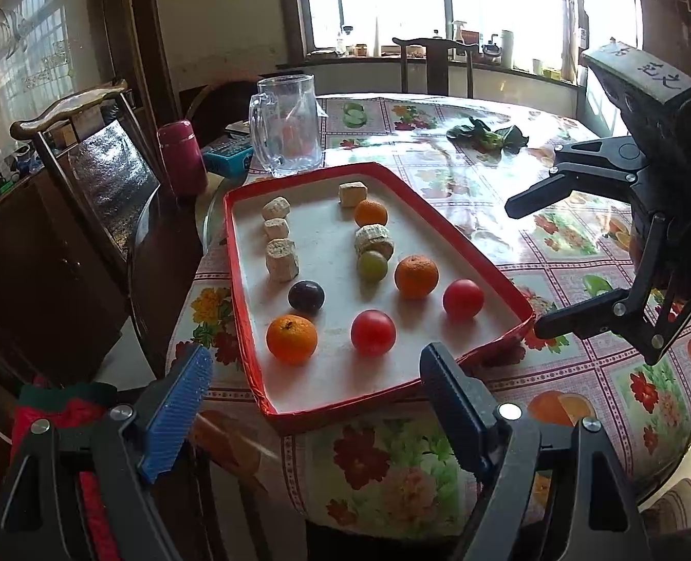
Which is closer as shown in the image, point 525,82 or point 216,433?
point 216,433

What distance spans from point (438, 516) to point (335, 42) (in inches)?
79.20

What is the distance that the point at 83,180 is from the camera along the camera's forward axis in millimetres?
475

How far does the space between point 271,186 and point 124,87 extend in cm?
70.5

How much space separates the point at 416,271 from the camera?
0.805ft

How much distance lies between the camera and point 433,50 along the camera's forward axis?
127.6 cm

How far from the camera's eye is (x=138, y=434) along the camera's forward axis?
0.201 ft

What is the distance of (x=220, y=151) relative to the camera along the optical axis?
0.477 meters

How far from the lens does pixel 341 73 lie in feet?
4.876

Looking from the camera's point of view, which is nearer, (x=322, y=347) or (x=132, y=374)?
(x=322, y=347)

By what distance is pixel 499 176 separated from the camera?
0.441 metres

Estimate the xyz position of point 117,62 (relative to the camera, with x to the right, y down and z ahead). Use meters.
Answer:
(-1.121, -1.093, 0.989)

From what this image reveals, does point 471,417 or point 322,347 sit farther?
point 322,347

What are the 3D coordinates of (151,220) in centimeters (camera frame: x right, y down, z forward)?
(-32.3, -9.8, 45.0)

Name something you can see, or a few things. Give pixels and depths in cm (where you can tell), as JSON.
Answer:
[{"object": "clear glass mug", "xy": [286, 132]}, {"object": "green grape", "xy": [372, 265], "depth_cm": 26.7}, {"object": "round worktop", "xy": [588, 259]}, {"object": "red tomato", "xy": [372, 332], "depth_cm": 20.6}, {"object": "small mandarin", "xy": [371, 213], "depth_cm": 31.4}, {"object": "dark purple plum", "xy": [306, 296], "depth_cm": 24.2}]

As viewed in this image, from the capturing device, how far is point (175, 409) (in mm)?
77

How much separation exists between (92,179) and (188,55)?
4.743 feet

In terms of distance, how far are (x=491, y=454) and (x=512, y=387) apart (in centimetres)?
15.8
